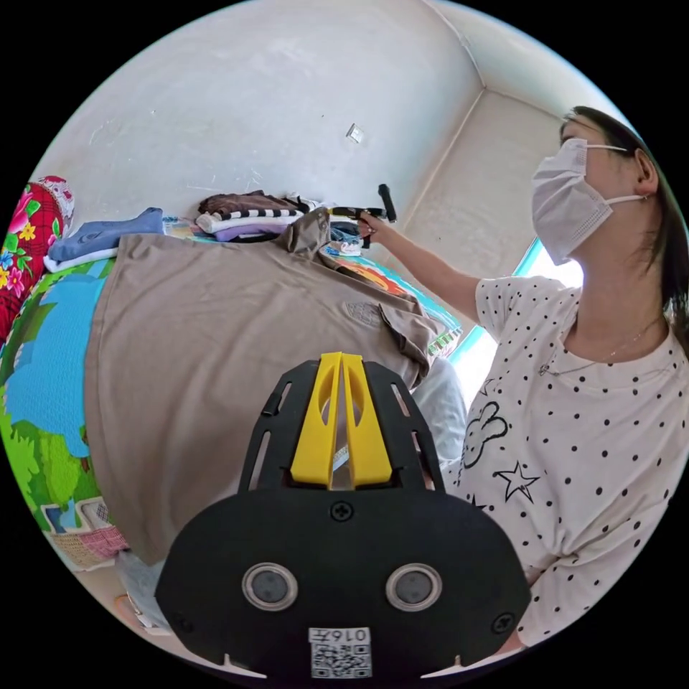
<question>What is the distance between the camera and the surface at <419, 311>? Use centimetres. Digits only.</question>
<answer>66.4</answer>
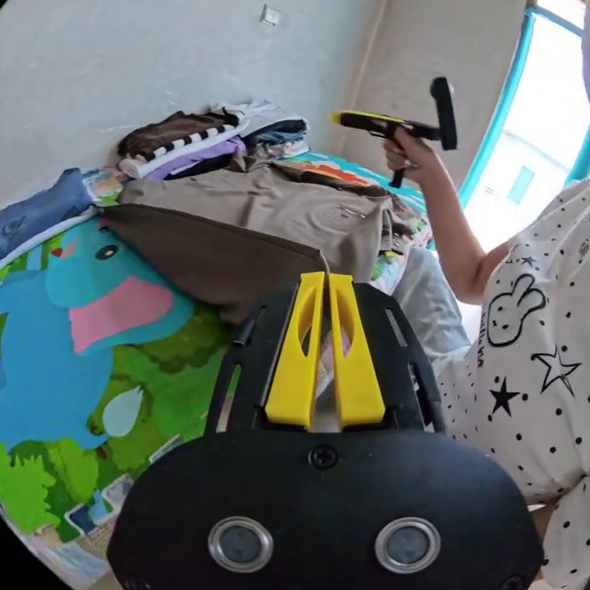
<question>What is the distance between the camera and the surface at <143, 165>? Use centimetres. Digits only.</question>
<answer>62.0</answer>
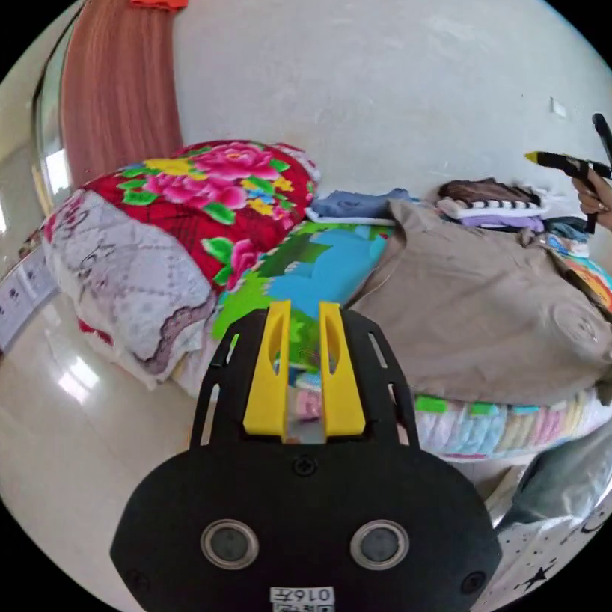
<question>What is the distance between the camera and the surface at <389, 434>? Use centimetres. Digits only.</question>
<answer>5.8</answer>
